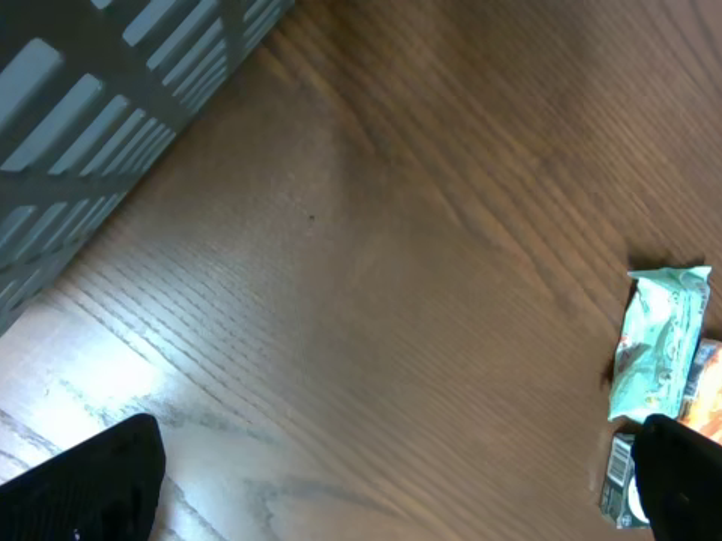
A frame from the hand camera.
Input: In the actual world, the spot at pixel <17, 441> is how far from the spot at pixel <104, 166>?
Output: around 7.9 in
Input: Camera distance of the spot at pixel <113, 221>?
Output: around 11.1 in
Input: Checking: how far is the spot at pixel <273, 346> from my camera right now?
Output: around 12.0 in
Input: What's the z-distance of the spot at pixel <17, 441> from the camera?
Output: around 11.3 in
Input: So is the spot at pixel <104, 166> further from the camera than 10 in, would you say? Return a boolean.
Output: false
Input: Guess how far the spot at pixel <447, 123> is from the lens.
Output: around 12.1 in
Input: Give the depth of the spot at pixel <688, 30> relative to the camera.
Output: around 12.9 in
